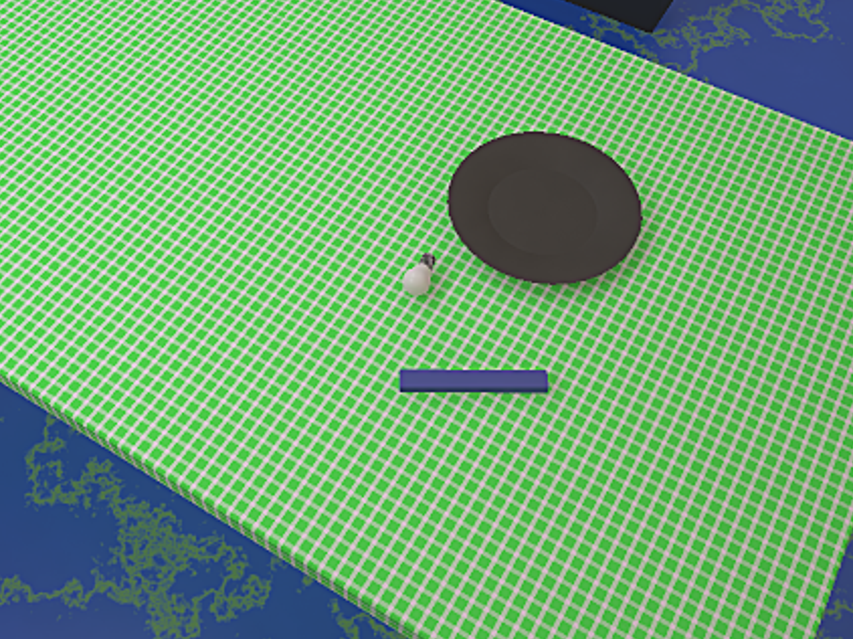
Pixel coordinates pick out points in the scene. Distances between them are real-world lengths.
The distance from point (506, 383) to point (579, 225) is 0.191 meters.
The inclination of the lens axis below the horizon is 58 deg.
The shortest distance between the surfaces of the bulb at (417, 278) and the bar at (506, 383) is 0.076 meters.
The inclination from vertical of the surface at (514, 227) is 90 deg.
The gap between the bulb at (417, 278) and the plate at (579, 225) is 0.031 meters.
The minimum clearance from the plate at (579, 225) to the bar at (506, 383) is 0.086 meters.
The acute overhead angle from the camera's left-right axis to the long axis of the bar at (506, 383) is 2 deg.
